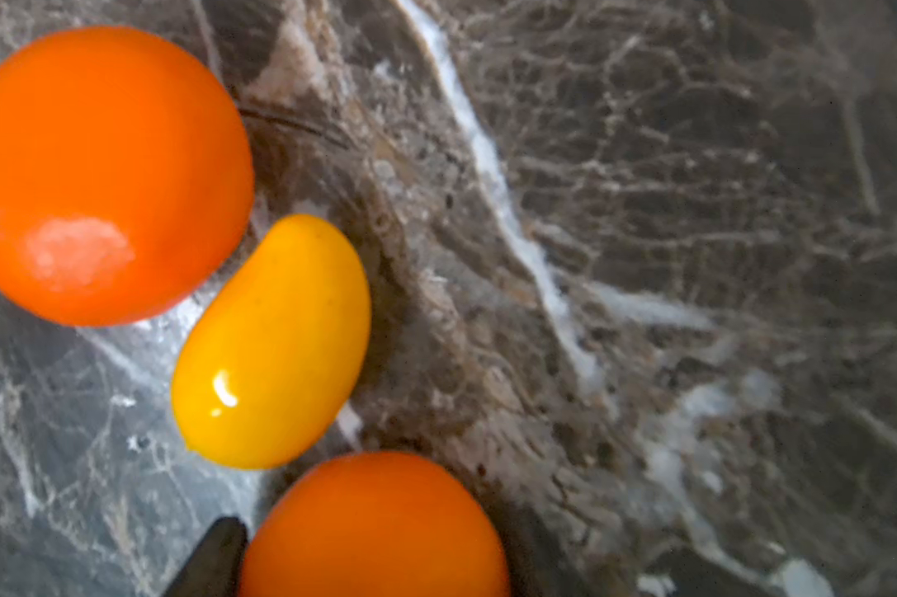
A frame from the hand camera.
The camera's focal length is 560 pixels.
Should a rope on the yellow-orange oval fruit at <275, 346> be pulled leftwards to centre it in the frame?
A. no
B. yes
-> A. no
After a horizontal flip of the image, would the small orange at <99, 151> sit on the left side of the yellow-orange oval fruit at <275, 346>?
A. no
B. yes
-> A. no
If you crop this photo a little at a time from the top edge, which of the yellow-orange oval fruit at <275, 346> or the small orange at <99, 151> gets cut off first?
A. the small orange
B. the yellow-orange oval fruit
-> A. the small orange
